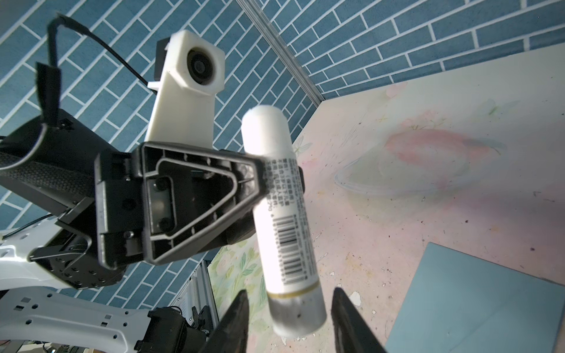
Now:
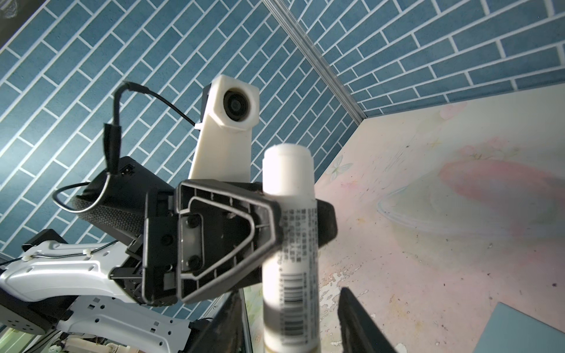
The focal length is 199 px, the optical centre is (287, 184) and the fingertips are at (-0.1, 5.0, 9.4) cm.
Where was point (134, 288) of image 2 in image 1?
[65, 268]
